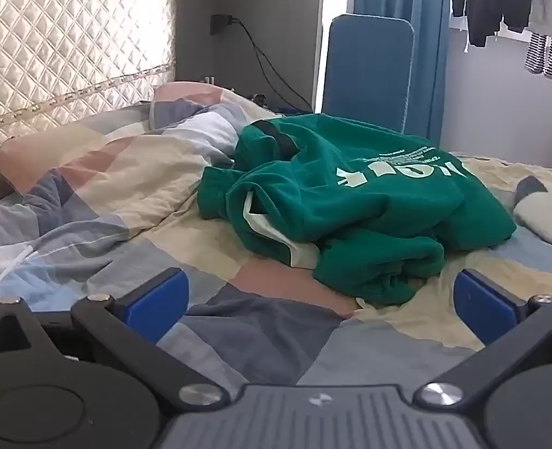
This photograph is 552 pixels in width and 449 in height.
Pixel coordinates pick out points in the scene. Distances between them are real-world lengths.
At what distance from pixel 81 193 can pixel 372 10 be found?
2324mm

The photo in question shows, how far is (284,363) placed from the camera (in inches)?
17.90

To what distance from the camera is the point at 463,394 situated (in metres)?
0.061

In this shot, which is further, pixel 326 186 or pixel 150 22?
pixel 150 22

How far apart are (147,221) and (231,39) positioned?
1.395 meters

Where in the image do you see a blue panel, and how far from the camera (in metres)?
(367,69), 1.713 metres

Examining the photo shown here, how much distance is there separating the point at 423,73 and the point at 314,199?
2130mm

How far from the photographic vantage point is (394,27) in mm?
1607

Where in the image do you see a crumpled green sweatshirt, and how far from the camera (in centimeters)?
[351, 201], 61.4 centimeters

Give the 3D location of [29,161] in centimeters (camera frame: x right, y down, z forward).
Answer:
(-57.9, -12.7, 83.4)

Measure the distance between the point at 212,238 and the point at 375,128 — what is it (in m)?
0.536

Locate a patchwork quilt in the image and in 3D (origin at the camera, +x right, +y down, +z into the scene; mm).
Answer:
[105, 217], at (-302, -6, 687)

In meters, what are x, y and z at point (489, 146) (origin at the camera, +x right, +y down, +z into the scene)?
(1.478, -0.523, 2.566)

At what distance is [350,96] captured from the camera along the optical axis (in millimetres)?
1783

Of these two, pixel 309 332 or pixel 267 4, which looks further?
pixel 267 4

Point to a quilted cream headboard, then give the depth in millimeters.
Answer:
[12,42], 804 millimeters

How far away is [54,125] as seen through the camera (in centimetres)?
100.0

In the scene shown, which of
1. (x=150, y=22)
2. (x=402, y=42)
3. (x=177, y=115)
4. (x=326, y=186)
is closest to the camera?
(x=326, y=186)

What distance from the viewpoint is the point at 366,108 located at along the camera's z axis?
177.2 cm

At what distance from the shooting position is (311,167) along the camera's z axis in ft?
2.612

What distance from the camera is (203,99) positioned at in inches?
45.97
